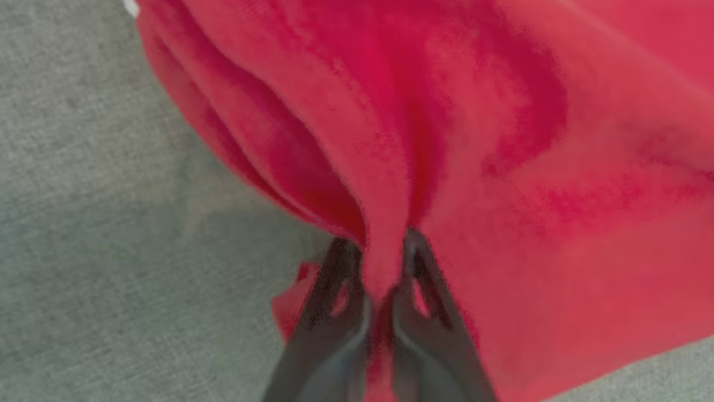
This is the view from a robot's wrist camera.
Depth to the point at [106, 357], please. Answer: 13.5 centimeters
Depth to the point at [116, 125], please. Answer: 12.3 centimeters
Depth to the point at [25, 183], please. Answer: 12.1 centimeters
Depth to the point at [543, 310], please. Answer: 15.8 centimeters
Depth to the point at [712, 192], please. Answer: 16.5 centimeters
